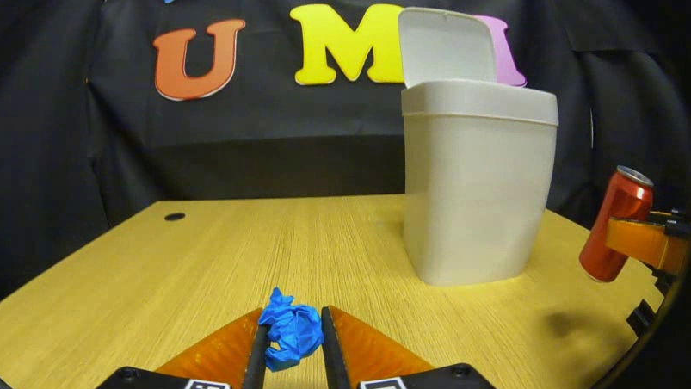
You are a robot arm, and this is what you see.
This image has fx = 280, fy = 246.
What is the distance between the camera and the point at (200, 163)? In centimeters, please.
Maybe 64.7 cm.
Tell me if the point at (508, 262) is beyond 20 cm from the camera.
yes
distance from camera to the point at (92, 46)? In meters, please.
Around 0.449 m.
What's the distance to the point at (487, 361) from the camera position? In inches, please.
Maybe 7.8 in.
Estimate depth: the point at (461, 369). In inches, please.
It's about 2.8 in away.
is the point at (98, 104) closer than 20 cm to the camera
no
